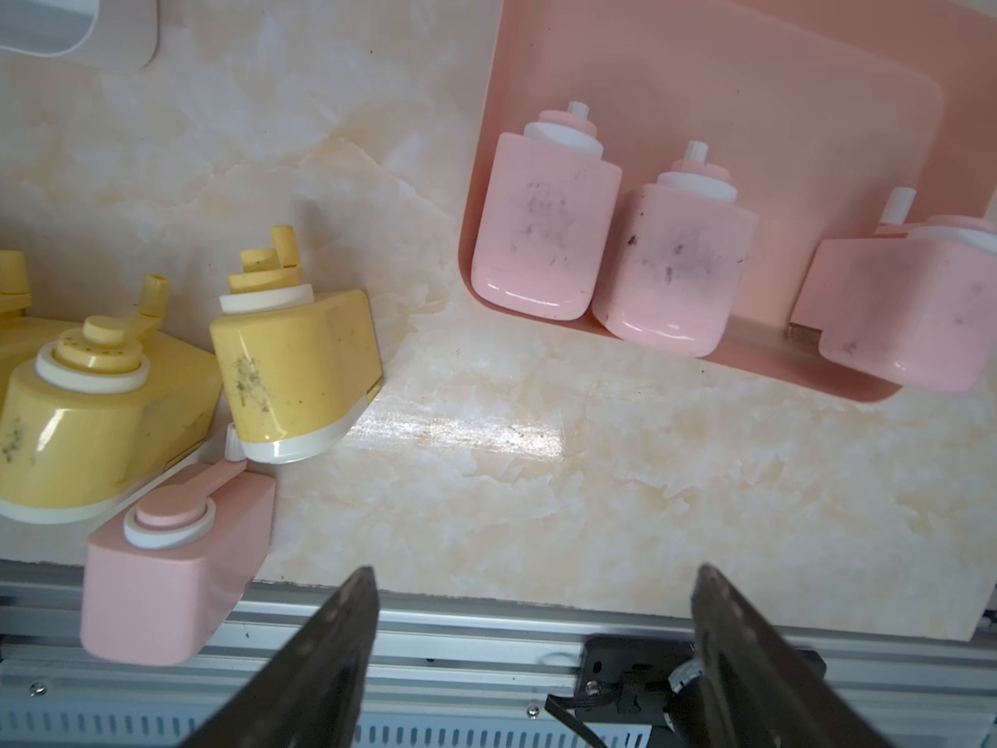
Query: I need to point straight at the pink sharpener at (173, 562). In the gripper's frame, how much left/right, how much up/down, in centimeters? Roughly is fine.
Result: left 18 cm; down 8 cm
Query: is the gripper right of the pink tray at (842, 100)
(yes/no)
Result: no
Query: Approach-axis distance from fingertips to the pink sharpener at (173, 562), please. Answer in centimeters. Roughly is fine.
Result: about 7 cm
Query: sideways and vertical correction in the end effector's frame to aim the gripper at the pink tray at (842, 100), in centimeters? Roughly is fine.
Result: right 18 cm; up 10 cm
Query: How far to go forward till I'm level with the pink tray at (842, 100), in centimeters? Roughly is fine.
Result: about 22 cm
